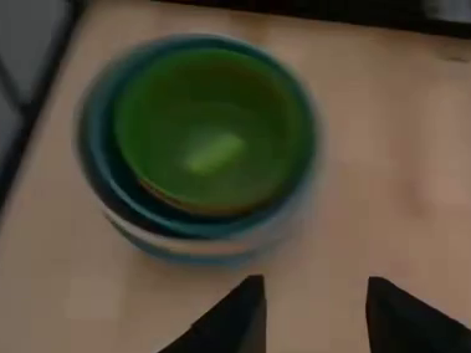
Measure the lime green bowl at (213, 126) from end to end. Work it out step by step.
Real size: about 12.4 cm
Edges: (129, 167), (296, 91)
Size in pixels = sqrt((296 - 129)^2 + (167 - 91)^2) = 183 px
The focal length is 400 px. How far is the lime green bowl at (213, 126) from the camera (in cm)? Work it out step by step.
Distance from the camera = focal length * real size / size in pixels = 400 * 12.4 / 183 = 27.1 cm
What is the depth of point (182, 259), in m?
0.263
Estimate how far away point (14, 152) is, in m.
0.376
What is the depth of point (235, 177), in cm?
27.1
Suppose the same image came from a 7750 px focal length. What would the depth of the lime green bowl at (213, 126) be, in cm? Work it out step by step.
Distance from the camera = focal length * real size / size in pixels = 7750 * 12.4 / 183 = 525.1 cm
